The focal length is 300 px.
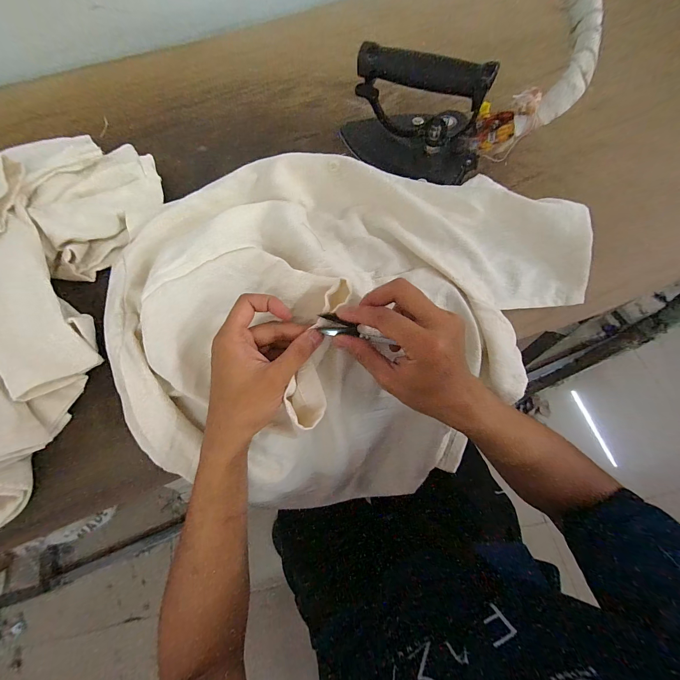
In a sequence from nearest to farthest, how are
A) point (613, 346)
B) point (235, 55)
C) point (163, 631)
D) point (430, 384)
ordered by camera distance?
point (430, 384)
point (163, 631)
point (235, 55)
point (613, 346)

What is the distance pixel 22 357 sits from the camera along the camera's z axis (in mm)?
278

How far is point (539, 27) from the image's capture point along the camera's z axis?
0.494m

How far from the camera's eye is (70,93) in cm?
54.1

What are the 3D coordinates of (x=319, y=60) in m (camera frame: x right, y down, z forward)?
(-0.039, -0.518, 0.562)

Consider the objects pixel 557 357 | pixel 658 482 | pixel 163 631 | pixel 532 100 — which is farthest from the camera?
pixel 658 482

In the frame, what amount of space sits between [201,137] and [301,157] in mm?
208

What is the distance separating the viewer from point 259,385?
242mm

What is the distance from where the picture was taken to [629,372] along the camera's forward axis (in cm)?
123.6

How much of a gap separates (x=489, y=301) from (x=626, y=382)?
1.397m

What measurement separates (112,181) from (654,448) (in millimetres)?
1909

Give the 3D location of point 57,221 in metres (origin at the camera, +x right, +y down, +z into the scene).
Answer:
(-0.326, -0.136, 0.350)

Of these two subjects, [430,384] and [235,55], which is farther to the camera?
[235,55]

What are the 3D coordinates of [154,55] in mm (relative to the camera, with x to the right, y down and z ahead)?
(-353, -541, 577)

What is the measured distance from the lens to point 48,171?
378mm

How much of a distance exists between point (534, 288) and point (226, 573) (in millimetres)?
426

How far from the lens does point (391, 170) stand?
419 millimetres

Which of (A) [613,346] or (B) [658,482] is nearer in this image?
(A) [613,346]

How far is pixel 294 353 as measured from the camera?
261 millimetres

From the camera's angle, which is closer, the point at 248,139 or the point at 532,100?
the point at 532,100

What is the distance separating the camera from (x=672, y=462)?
1.178 m

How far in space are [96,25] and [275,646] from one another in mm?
1227

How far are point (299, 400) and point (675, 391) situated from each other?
160.6cm
